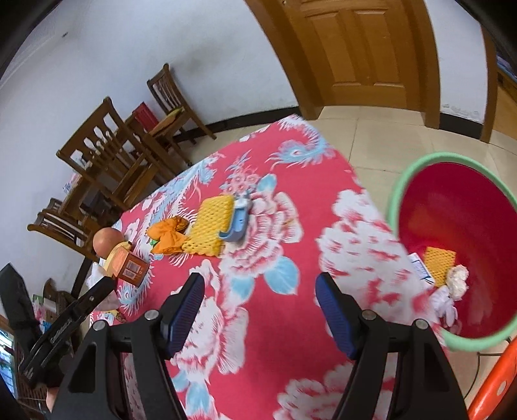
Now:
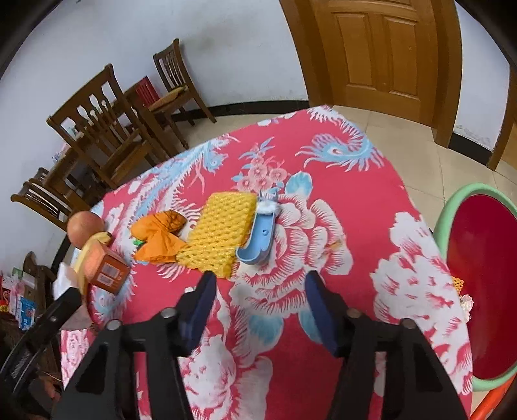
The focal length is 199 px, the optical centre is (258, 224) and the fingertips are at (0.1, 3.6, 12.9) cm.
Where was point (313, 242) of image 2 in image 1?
[274, 222]
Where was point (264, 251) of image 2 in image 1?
[239, 233]
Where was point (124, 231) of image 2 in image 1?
[142, 239]
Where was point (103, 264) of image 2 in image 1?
[127, 261]
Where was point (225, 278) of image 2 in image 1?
[215, 256]
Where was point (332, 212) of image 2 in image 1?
[289, 200]
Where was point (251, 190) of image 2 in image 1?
[233, 193]
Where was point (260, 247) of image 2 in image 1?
[237, 231]
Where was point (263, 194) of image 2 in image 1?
[241, 194]
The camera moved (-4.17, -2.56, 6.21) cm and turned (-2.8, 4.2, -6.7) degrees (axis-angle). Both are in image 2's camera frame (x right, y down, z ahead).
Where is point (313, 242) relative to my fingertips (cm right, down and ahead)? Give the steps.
Same point in image 1: (274, 222)
Lens distortion: small
Corrected for the turn = (274, 222) rotated by (2.8, -4.2, 6.7) degrees = (260, 213)
Parallax in x = 260 − 313 = -53 px
Pixels from centre = 260 − 258 = 2 px
Depth = (focal length × move right − pixels from centre × move ahead) / parallax = (199 × (-4.17) − 2 × 6.21) / (-53) = (-829.83 − 12.42) / (-53) = -842.25 / (-53) = 15.9 cm
Right of the camera = (x − centre x) × depth / focal length = (313 − 258) × 15.9 / 199 = 4.4 cm
Down from the camera = (y − centre y) × depth / focal length = (242 − 224) × 15.9 / 199 = 1.4 cm
Offset = (right, down, depth) − fingertips = (4.4, 1.4, 15.9) − (0.1, 3.6, 12.9) = (4.3, -2.2, 3.0) cm
Between the fingers? no
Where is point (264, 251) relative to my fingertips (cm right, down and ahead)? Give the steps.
Same point in image 1: (239, 233)
Lens distortion: small
Corrected for the turn = (239, 233) rotated by (2.8, -4.2, 6.7) degrees = (224, 220)
Parallax in x = 224 − 264 = -40 px
Pixels from centre = 224 − 258 = -34 px
Depth = (focal length × move right − pixels from centre × move ahead) / parallax = (199 × (-4.17) − (-34) × 6.21) / (-40) = (-829.83 − (-211.14)) / (-40) = -618.69 / (-40) = 15.5 cm
Right of the camera = (x − centre x) × depth / focal length = (264 − 258) × 15.5 / 199 = 0.5 cm
Down from the camera = (y − centre y) × depth / focal length = (251 − 224) × 15.5 / 199 = 2.1 cm
Offset = (right, down, depth) − fingertips = (0.5, 2.1, 15.5) − (0.1, 3.6, 12.9) = (0.4, -1.5, 2.6) cm
Between the fingers? no
